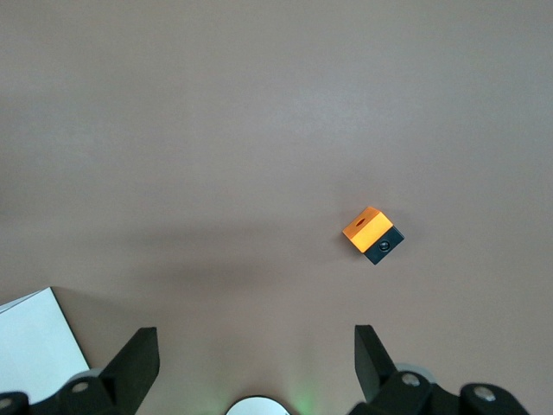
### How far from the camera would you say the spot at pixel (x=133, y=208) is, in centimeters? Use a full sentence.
The z-distance from the camera to the spot at pixel (x=133, y=208) is 64.1 centimetres.

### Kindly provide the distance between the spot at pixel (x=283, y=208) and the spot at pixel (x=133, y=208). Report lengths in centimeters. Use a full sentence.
The segment joining the spot at pixel (x=283, y=208) and the spot at pixel (x=133, y=208) has a length of 28.9 centimetres.

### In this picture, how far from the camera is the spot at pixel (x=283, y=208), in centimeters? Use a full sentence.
The depth of the spot at pixel (x=283, y=208) is 64.3 centimetres.

